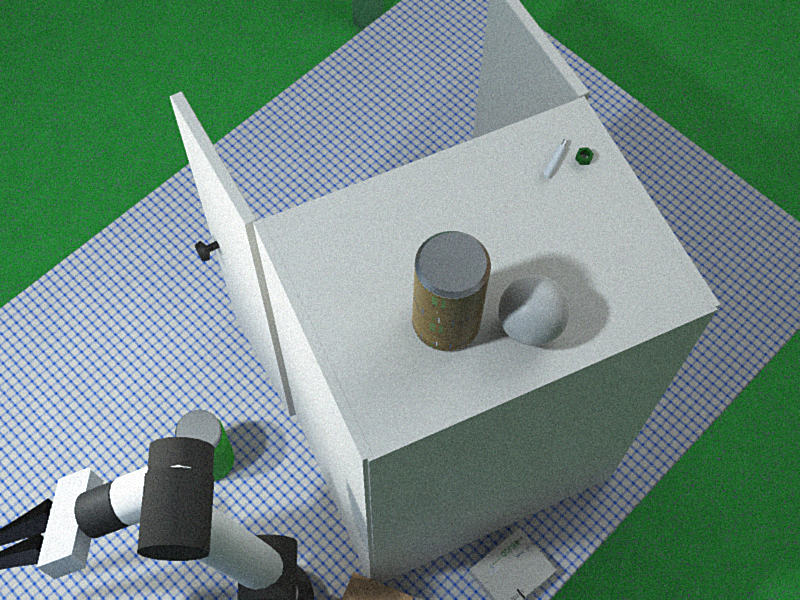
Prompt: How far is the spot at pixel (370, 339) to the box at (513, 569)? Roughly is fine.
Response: 2 ft

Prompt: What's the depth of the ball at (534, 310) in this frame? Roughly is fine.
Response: 3 ft

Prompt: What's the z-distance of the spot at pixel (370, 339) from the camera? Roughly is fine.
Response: 3 ft

